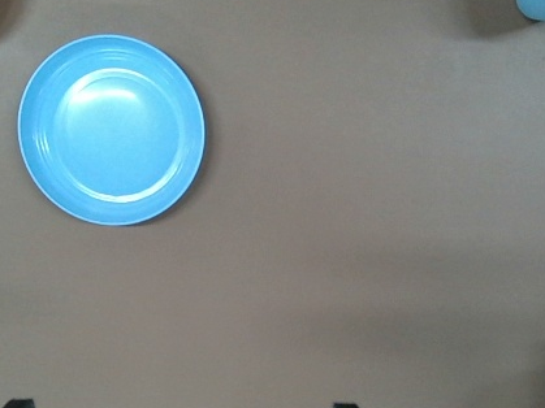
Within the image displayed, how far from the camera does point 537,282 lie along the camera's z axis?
0.599m

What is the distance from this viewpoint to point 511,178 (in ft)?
1.903

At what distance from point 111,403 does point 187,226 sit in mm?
241

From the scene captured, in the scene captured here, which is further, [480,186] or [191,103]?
[480,186]

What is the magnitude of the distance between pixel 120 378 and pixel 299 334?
0.222m

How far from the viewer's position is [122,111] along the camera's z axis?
1.759 feet

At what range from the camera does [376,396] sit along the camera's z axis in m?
0.607

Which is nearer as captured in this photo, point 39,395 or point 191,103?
point 191,103

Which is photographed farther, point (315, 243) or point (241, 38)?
point (315, 243)

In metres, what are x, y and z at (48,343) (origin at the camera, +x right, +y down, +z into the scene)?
(-0.267, 0.167, 0.570)

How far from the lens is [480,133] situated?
570mm

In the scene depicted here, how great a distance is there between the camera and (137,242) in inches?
22.06

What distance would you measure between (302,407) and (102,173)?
36.4cm

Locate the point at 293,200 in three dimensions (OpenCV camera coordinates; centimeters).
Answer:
(2.2, -0.3, 56.6)

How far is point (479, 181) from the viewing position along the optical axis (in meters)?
0.578

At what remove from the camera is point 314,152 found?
1.839 feet

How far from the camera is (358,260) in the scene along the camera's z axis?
581mm

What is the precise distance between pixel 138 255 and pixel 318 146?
235 millimetres

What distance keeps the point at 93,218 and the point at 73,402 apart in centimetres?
23.5

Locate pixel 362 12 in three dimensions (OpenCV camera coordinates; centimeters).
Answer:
(9.2, -19.8, 54.3)

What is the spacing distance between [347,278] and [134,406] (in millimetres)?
300
